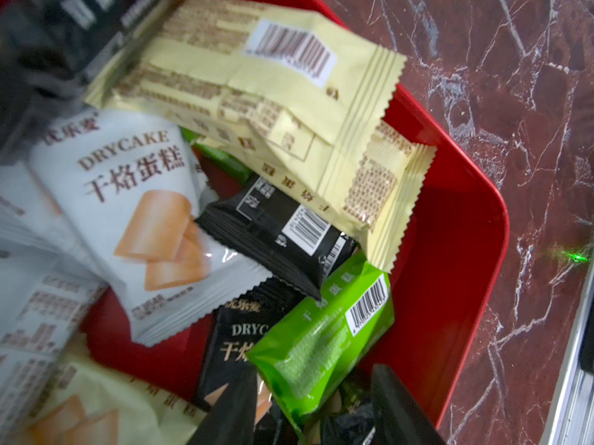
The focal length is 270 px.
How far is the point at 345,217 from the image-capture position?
3.83 inches

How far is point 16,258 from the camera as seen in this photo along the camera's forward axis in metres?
0.096

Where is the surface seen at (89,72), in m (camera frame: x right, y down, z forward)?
(-0.047, -0.032, 0.064)

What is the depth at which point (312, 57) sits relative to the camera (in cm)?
7.6

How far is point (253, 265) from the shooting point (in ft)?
0.346

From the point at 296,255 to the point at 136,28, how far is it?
79 mm

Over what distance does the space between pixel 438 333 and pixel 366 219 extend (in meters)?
0.065

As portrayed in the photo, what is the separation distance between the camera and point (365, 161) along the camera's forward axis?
0.099 meters

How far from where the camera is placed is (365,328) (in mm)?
115

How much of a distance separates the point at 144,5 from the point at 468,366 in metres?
0.248

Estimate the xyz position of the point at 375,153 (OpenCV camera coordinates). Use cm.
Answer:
(3.0, -2.4, 10.0)

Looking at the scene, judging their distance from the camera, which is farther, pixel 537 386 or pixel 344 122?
pixel 537 386

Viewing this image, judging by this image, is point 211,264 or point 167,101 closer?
point 167,101

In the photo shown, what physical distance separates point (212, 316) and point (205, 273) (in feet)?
0.098

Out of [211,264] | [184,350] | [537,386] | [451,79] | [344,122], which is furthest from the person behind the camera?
[537,386]

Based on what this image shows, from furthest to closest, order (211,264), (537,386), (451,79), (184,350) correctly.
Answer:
(537,386) > (451,79) > (184,350) > (211,264)

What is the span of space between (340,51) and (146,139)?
6.8 centimetres

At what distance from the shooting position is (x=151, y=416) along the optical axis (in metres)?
0.098

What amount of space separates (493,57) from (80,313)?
0.280m

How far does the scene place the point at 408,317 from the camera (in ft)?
0.448

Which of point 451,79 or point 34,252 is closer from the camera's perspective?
point 34,252

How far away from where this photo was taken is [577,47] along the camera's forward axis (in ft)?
0.728

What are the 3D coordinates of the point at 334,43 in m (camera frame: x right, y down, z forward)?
(0.012, -0.050, 0.079)
